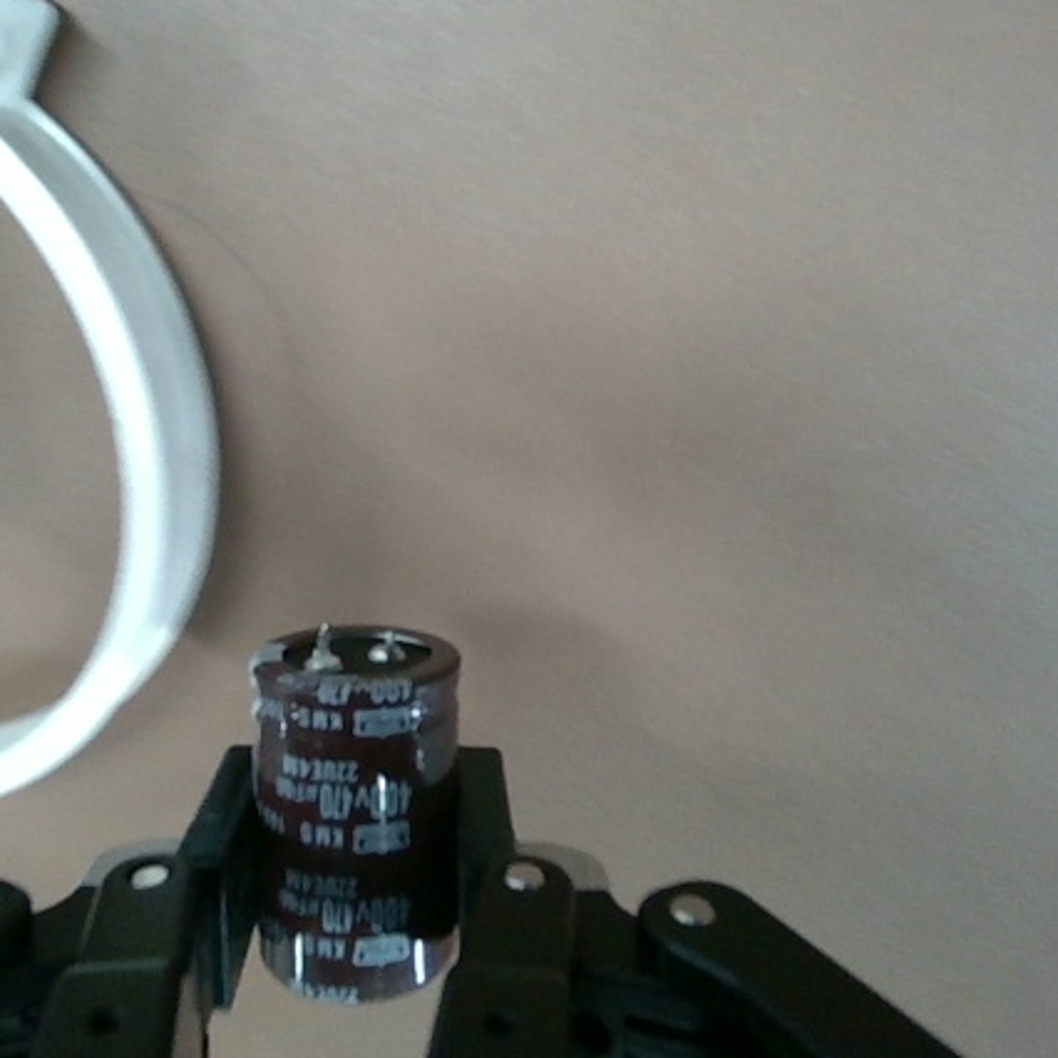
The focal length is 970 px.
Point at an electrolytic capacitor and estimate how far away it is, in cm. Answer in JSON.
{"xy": [348, 798], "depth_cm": 12.8}
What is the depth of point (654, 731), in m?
0.192
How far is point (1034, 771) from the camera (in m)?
0.179
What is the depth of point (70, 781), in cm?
22.9
